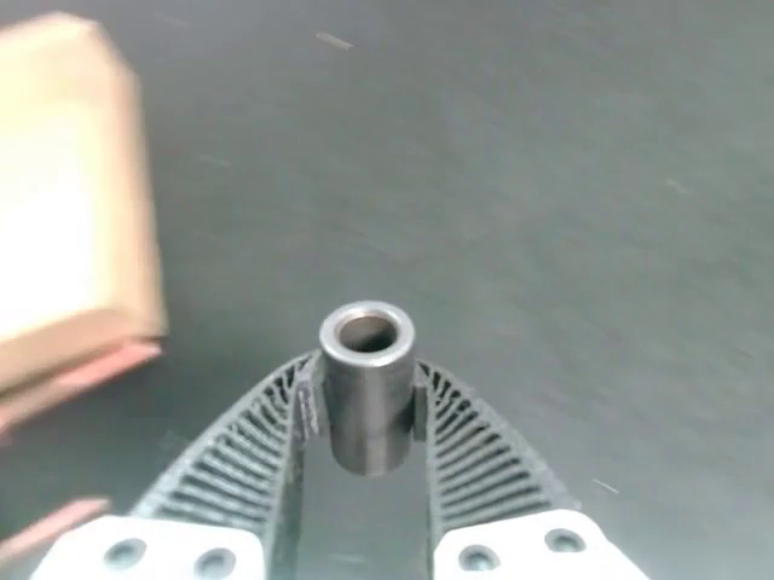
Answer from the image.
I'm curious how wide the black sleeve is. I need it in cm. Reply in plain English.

I'd put it at 1.9cm.

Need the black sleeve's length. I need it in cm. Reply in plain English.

It's about 4.2cm long.

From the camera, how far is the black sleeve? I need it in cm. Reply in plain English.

The camera is 11.4cm from the black sleeve.

